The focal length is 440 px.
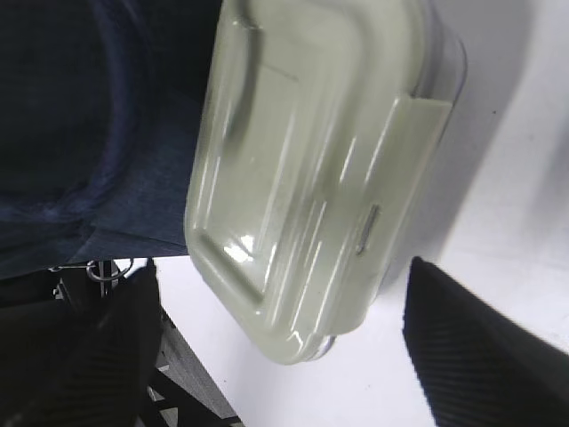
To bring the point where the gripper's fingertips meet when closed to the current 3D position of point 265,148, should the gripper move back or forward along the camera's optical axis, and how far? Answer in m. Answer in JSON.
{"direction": "forward", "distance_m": 0.033}

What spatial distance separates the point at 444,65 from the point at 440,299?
2.51 inches

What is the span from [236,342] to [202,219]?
14.1 centimetres

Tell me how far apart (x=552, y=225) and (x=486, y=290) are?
34 millimetres

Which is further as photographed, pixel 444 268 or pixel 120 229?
pixel 120 229

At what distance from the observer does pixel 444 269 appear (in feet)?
0.58

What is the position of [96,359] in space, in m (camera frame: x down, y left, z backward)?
(0.030, 0.036, -0.082)

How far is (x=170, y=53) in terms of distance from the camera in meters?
0.18

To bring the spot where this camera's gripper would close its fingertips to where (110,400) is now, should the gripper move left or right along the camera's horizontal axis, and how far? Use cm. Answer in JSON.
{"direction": "left", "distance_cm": 3.4}

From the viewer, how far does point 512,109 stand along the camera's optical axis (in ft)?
0.50

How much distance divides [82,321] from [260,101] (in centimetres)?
9.5

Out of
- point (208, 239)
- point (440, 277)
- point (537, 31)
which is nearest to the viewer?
point (440, 277)

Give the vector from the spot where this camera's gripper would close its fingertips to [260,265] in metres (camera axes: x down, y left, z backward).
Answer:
(0.000, 0.008, -0.039)

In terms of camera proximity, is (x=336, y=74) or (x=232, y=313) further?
(x=232, y=313)

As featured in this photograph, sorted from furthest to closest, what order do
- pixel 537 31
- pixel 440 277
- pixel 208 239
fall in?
1. pixel 208 239
2. pixel 537 31
3. pixel 440 277

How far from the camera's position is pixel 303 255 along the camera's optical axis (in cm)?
14.1

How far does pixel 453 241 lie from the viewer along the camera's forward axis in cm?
17.2

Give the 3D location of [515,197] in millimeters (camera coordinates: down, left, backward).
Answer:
(0, -80, -153)

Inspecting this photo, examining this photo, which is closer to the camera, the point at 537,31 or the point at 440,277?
the point at 440,277

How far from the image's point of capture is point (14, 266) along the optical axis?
8.29 inches

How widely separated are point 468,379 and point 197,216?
0.443ft

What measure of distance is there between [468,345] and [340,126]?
67 millimetres

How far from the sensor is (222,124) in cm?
17.4

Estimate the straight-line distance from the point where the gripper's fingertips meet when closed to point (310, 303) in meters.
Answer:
0.02

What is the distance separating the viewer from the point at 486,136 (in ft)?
0.52

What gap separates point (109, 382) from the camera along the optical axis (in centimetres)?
8.9

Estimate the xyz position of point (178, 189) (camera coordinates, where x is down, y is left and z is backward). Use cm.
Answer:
(-0.4, 5.4, -21.9)
